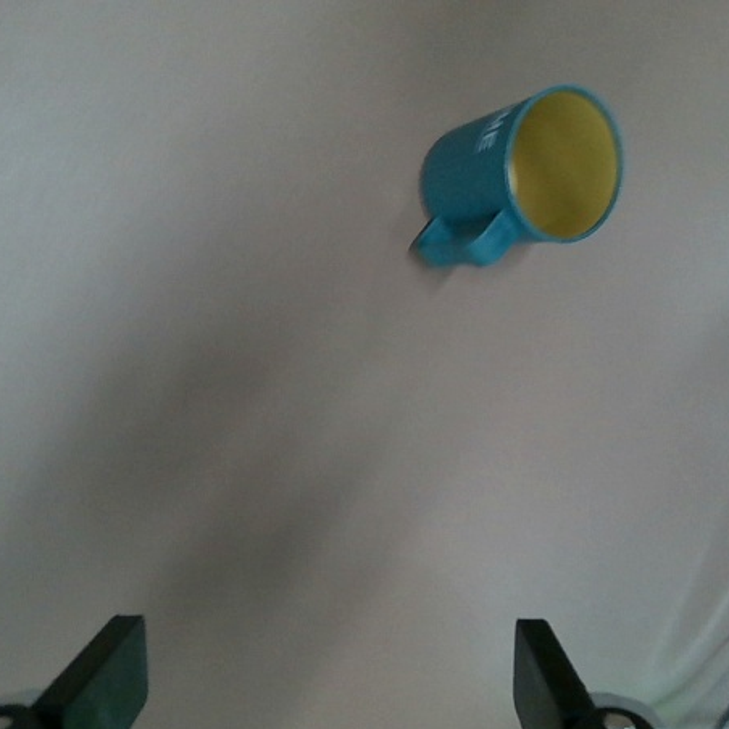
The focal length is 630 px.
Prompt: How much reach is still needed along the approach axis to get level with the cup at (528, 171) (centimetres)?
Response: 24.8 centimetres.

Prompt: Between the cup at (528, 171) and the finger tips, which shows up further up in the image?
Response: The cup at (528, 171).

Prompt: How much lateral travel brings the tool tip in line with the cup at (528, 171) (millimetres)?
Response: Right: 110 millimetres.

